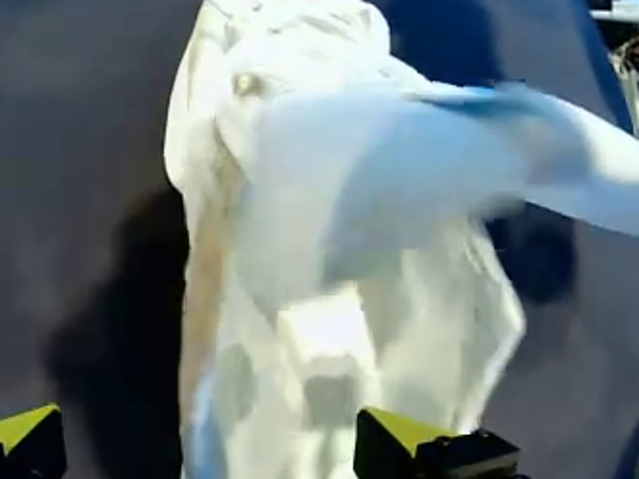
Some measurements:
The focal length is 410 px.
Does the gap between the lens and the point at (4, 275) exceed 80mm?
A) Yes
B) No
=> A
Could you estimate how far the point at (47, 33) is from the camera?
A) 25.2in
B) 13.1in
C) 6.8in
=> C
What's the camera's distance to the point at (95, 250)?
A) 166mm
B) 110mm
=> A
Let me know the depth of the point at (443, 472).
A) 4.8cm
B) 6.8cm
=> B
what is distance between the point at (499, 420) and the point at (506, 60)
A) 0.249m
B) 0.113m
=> A
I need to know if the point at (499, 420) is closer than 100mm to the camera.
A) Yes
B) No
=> B
